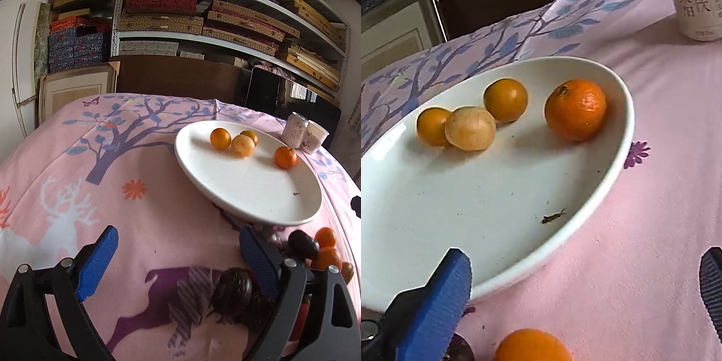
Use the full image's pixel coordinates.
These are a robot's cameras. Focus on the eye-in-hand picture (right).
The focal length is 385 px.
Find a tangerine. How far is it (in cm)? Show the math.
Location: (577, 109)
Edge pixels: (554, 133), (601, 87)
Apparent size = sqrt((601 - 554)**2 + (133 - 87)**2) = 66 px
Physical size ~ 4.5 cm
Depth = focal length * physical size / apparent size = 385 * 4.5 / 66 = 26.2 cm
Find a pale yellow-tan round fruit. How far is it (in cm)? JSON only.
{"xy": [471, 129], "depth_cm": 29.1}
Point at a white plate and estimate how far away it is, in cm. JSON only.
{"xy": [379, 229], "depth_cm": 27.3}
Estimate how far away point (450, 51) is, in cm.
55.0
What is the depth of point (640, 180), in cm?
23.5
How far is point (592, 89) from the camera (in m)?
0.257
